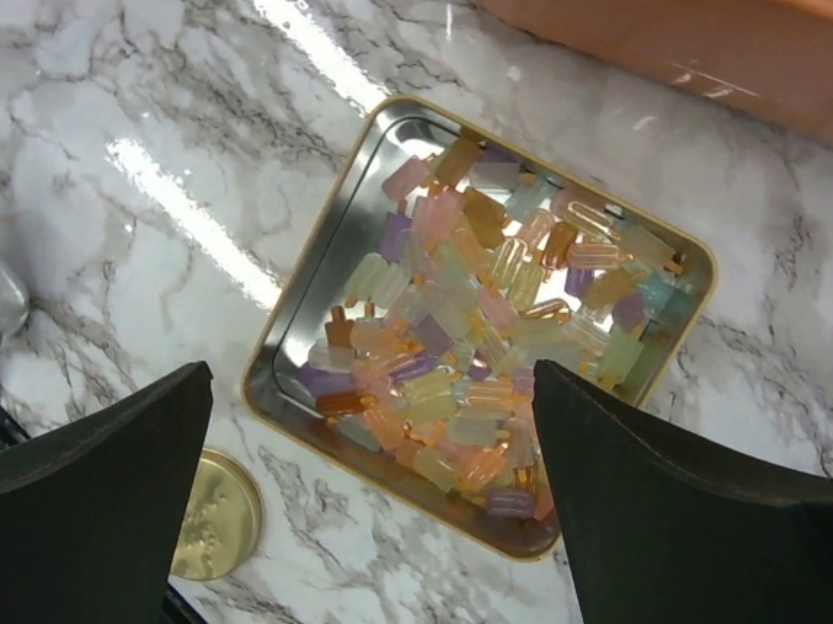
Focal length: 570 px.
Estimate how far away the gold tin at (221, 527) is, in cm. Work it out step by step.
True span ≈ 7.7 cm
Edges: (207, 580), (238, 464)
Apparent span = √((238 - 207)² + (580 - 464)²) = 120 px
Depth = focal length × true span / apparent span = 570 × 7.7 / 120 = 36.6 cm
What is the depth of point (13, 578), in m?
0.07
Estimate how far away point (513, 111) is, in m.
0.32
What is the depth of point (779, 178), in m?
0.30
